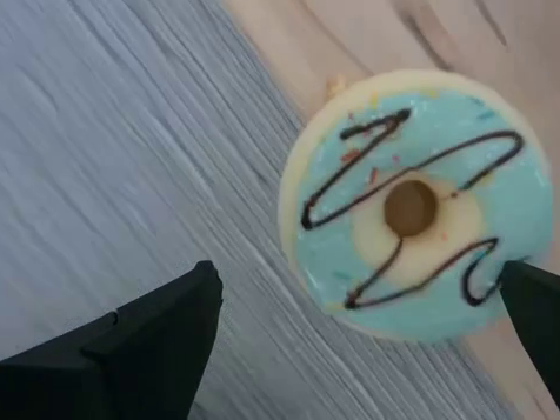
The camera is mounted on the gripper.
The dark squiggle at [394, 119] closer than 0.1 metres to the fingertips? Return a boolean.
True

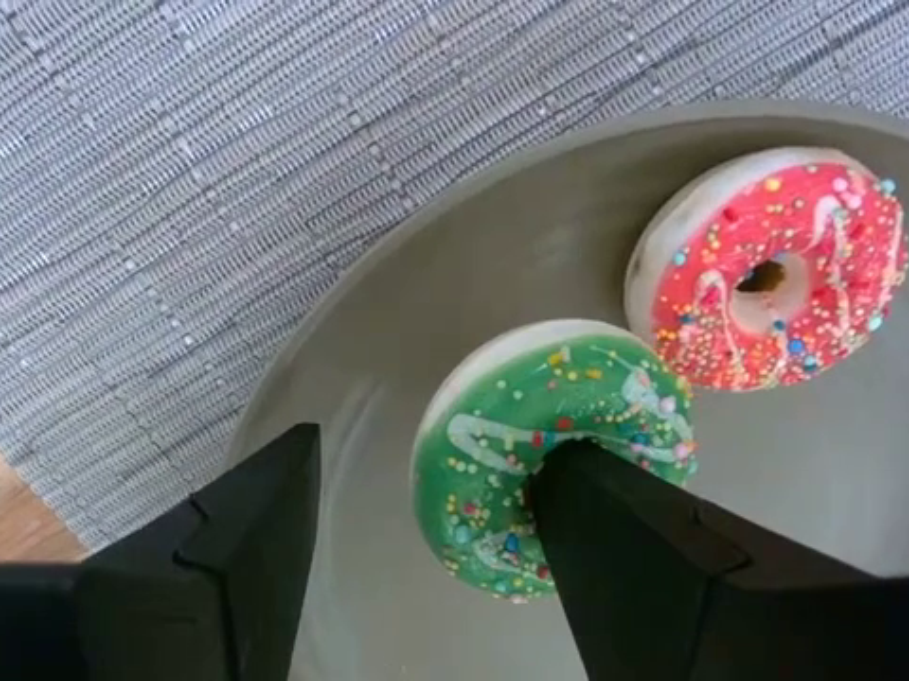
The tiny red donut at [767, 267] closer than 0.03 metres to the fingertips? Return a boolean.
False

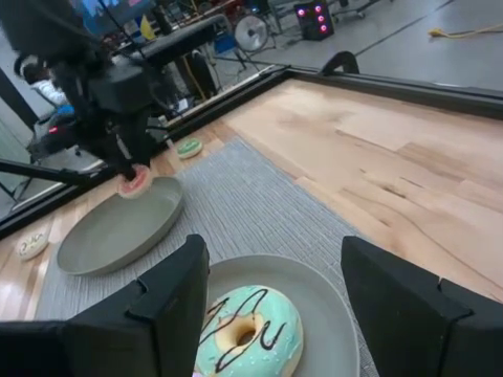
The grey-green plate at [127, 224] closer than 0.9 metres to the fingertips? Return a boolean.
True

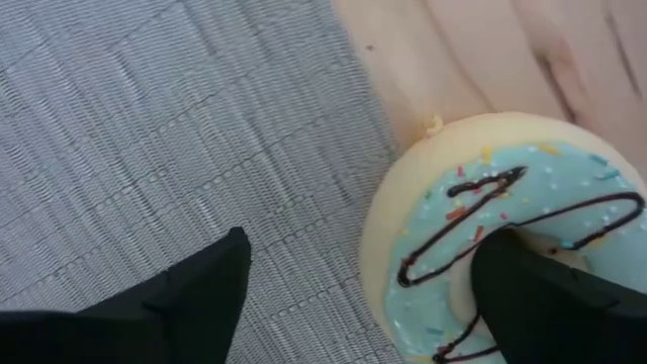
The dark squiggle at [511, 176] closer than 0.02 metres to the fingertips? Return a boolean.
False

